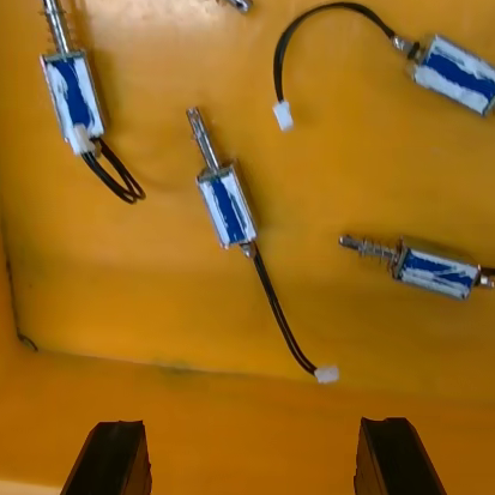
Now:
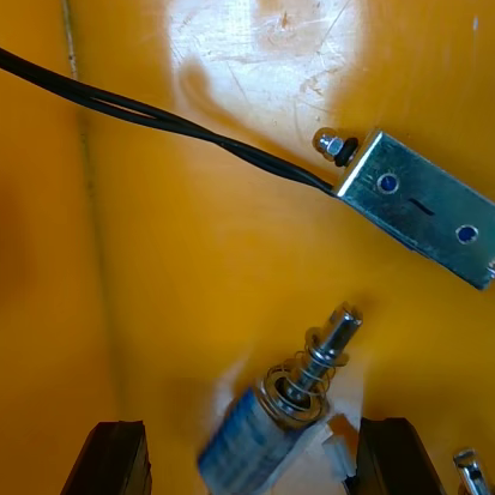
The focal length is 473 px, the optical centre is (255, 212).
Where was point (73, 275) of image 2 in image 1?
out of view
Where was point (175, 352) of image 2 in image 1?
[20, 59]
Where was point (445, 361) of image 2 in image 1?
[183, 54]
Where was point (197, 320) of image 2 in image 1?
[34, 33]
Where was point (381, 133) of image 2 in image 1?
out of view
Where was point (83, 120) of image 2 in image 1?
out of view
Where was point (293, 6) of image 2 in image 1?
out of view
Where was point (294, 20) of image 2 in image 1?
out of view
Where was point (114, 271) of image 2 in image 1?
out of view
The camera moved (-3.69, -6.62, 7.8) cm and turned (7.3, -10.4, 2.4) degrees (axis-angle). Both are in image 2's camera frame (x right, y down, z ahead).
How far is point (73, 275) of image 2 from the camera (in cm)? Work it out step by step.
In image 1: out of view, so can't triangulate
Estimated depth ≈ 10.8 cm
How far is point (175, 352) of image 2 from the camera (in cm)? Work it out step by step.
In image 1: (20, 59)
Lens distortion: small
Corrected for the turn = (20, 59) rotated by (-7.3, 10.4, -2.4) degrees = (120, 139)
Parallax in y = 139 - 352 = -213 px
Pixels from centre = 139 - 212 = -73 px
Depth = (focal length × move down - pixels from centre × move ahead) / parallax = (473 × (-6.62) - (-73) × 7.8) / (-213) = (-3131.26 - (-569.4)) / (-213) = -2561.86 / (-213) = 12.0 cm
